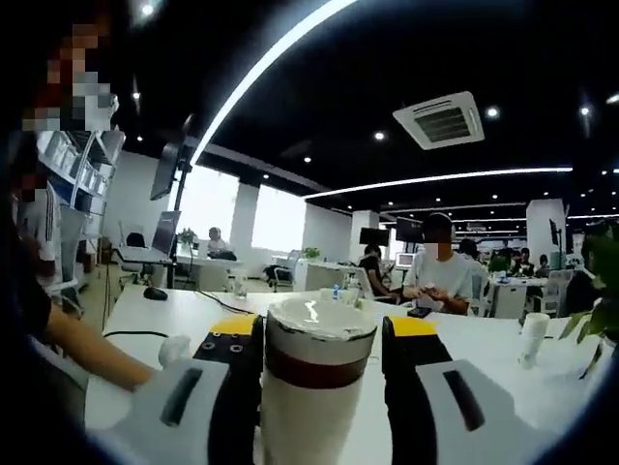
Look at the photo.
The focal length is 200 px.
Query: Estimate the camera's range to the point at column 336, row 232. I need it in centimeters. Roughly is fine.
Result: 605 cm
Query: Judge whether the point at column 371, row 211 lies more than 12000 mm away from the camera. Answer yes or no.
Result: No
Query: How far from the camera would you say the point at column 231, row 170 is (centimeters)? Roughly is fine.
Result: 442 cm
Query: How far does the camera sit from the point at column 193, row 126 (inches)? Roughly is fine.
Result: 109 in
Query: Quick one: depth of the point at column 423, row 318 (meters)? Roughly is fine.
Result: 0.75 m
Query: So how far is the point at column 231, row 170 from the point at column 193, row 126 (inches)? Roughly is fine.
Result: 67 in
